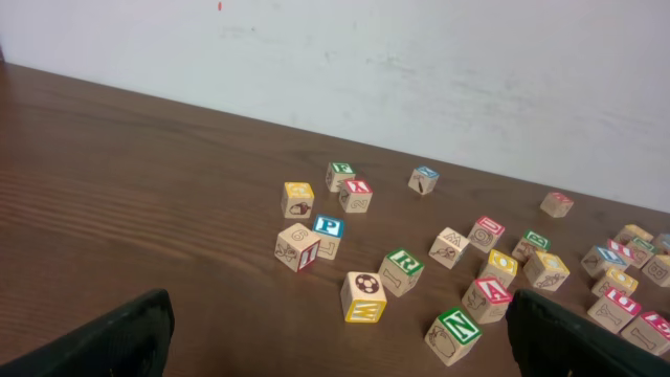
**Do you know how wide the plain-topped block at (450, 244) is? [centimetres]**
3.1 centimetres.

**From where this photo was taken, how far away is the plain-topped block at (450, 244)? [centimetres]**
37.0 centimetres.

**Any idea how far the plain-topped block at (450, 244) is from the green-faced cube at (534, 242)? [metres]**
0.125 metres.

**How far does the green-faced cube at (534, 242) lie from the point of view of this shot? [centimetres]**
41.3 centimetres.

